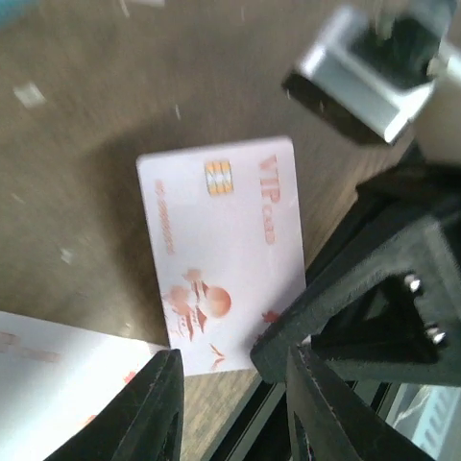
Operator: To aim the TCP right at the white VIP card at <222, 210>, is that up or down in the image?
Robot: To point right at the white VIP card at <222, 210>, the image-frame shift for the gripper is up.
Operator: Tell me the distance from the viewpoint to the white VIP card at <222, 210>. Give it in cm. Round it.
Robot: The white VIP card at <222, 210> sits 14 cm from the camera.
